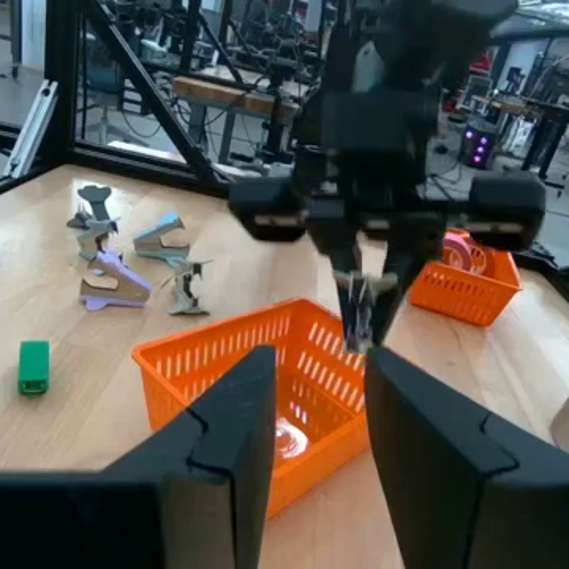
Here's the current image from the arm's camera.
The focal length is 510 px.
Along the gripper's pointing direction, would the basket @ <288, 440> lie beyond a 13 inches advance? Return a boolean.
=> False
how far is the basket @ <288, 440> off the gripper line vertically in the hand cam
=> 6.0 inches down relative to the gripper axis.
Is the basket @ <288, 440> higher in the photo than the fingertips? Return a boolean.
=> False.
